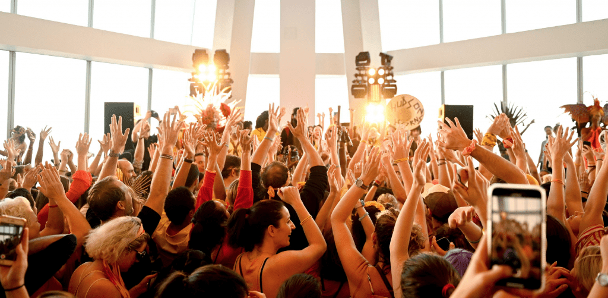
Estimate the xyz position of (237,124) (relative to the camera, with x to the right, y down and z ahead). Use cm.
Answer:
(-107, -40, 731)

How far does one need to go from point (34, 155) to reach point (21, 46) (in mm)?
2344

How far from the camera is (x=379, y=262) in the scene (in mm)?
1949

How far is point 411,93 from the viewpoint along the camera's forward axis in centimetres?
1224

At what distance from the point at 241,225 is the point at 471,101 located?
1057 cm

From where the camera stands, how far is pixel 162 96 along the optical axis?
1165cm

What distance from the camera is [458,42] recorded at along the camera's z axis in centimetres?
1105

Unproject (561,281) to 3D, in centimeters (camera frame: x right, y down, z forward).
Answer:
(90, 46, 158)

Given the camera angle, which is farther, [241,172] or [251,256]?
[241,172]

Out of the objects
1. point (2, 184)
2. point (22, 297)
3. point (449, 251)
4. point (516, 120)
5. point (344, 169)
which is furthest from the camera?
point (516, 120)

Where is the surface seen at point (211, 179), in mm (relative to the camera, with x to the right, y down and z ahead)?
(-561, 183, 2732)

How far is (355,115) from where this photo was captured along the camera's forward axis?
36.7ft

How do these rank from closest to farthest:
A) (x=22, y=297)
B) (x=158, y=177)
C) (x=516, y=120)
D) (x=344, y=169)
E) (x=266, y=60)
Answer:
(x=22, y=297), (x=158, y=177), (x=344, y=169), (x=516, y=120), (x=266, y=60)

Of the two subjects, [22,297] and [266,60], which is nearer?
[22,297]

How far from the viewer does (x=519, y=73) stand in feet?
35.9

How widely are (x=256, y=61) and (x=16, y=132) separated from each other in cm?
628

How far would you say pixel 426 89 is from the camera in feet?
39.4

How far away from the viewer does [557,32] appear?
33.0ft

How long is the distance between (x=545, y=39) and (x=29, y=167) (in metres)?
10.3

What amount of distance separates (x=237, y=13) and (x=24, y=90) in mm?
5111

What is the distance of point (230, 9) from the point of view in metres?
11.2

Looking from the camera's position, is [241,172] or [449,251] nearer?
[449,251]

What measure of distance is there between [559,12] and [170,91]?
9.69 meters
